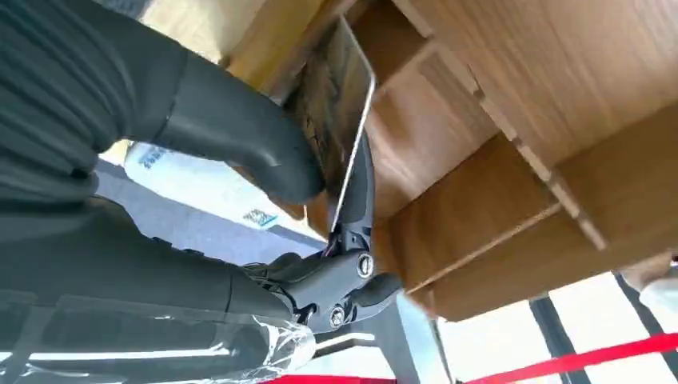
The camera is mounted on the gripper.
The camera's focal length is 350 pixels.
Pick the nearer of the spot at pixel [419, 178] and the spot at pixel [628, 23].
The spot at pixel [628, 23]
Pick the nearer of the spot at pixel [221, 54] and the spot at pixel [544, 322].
The spot at pixel [221, 54]
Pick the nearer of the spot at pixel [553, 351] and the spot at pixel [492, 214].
The spot at pixel [492, 214]
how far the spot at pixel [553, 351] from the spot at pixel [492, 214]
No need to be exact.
134 inches
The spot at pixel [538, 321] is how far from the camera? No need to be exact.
119 inches
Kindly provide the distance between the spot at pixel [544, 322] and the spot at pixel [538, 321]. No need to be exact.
2 inches
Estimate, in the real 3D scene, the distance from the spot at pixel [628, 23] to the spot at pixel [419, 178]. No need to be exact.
5 inches
